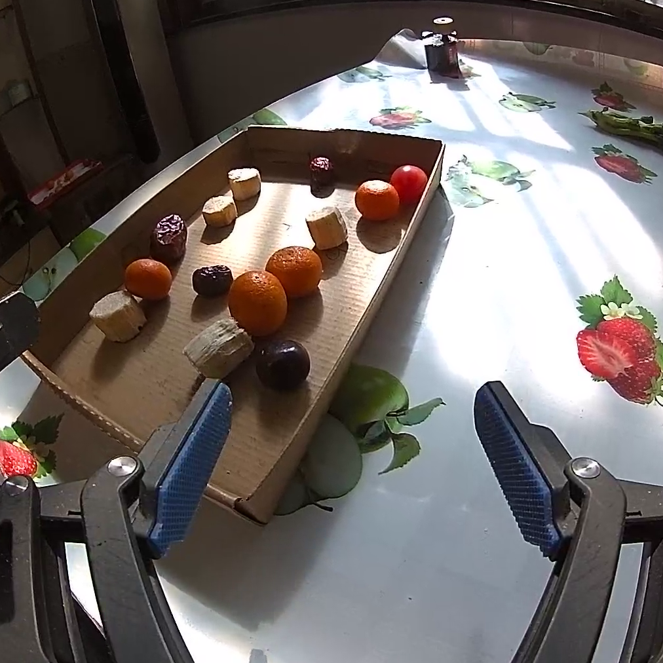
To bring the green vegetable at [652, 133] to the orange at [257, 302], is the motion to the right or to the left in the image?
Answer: Left.
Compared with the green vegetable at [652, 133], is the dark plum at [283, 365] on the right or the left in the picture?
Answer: Left.
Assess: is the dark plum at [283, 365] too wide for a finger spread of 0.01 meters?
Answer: Yes.
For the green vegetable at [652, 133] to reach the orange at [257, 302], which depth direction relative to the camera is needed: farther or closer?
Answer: Closer.
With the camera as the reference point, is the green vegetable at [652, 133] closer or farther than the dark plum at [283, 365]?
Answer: Farther.
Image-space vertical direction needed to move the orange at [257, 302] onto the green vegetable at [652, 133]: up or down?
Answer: Up.
